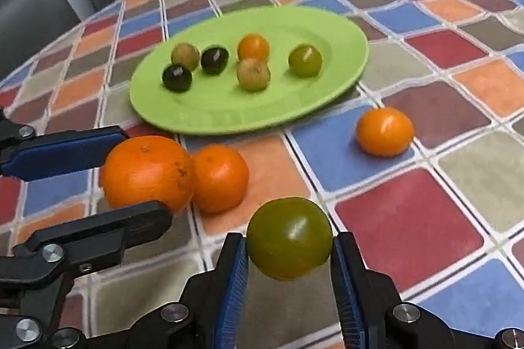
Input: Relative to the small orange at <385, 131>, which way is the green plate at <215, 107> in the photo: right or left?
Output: left
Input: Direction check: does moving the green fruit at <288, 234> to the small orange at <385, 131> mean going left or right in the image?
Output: right
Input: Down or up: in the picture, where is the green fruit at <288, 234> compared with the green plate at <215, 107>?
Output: down
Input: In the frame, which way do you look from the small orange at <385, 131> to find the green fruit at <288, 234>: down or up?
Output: down
